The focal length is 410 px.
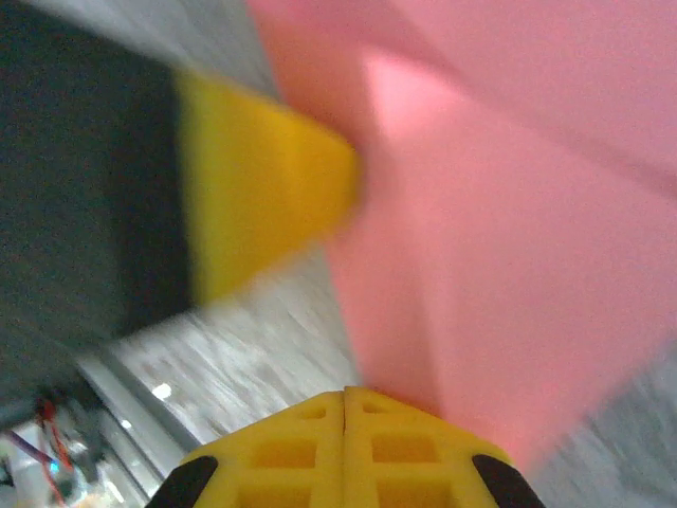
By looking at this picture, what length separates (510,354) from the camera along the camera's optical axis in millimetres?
73

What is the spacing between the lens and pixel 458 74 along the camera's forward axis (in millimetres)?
69

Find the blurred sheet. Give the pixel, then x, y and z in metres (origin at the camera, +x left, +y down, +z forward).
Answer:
(508,234), at (-0.028, -0.003, 0.069)

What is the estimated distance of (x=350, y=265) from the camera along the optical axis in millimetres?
93

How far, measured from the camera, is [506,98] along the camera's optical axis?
65 millimetres

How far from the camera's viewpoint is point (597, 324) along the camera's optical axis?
0.205 ft

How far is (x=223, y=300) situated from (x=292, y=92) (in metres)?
0.055

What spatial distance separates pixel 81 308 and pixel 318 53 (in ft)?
0.220

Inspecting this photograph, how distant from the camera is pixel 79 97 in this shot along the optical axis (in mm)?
51

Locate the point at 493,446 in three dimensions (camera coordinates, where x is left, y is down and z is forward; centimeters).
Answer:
(-2.5, 3.1, 6.6)

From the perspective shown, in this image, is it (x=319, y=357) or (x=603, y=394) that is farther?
(x=319, y=357)

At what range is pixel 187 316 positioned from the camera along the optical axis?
0.063 meters

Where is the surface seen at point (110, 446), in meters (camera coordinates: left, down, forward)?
(0.144, 0.121, 0.257)

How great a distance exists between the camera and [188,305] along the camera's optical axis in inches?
2.44

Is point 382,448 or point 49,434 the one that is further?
point 49,434

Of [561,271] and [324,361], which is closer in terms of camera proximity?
[561,271]

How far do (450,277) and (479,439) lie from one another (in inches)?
1.11

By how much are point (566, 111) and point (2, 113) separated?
74 mm
